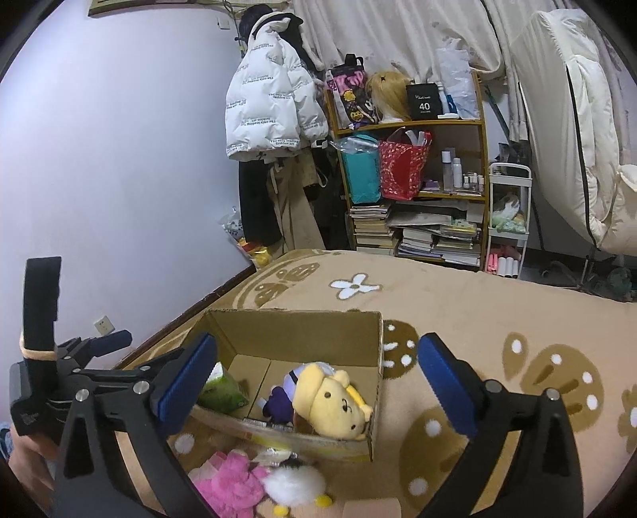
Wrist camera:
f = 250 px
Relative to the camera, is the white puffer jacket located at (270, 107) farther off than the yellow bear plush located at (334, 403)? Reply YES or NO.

YES

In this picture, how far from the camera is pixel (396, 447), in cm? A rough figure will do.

21

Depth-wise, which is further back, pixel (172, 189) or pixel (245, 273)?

pixel (245, 273)

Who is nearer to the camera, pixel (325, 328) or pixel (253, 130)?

pixel (325, 328)

